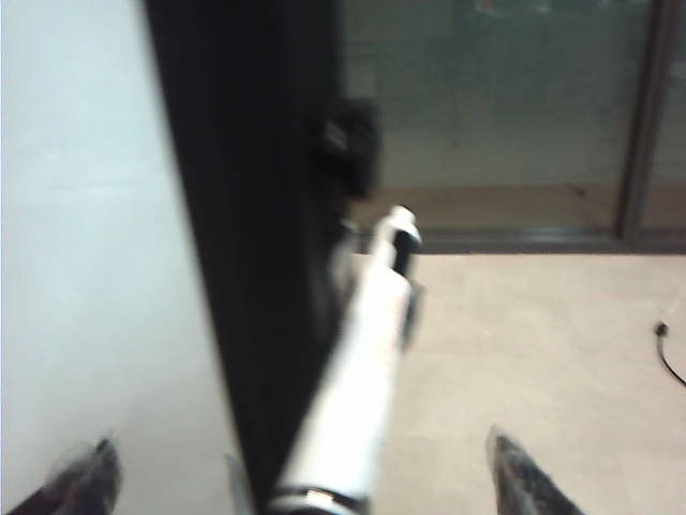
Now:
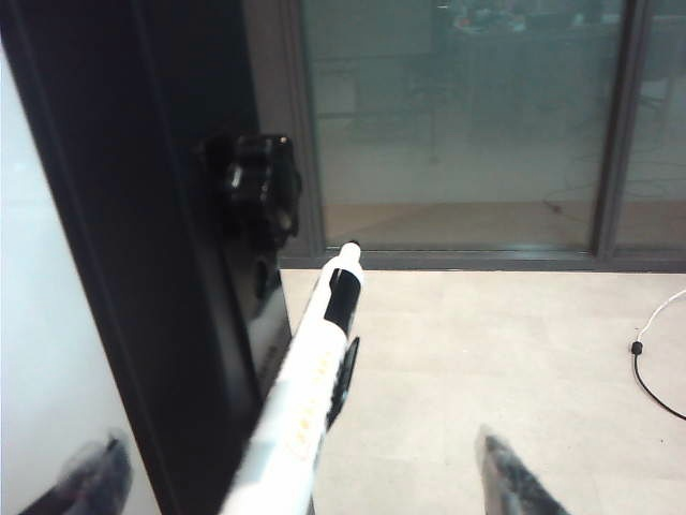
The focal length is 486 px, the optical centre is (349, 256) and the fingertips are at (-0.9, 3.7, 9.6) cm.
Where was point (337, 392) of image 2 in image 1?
[405, 328]
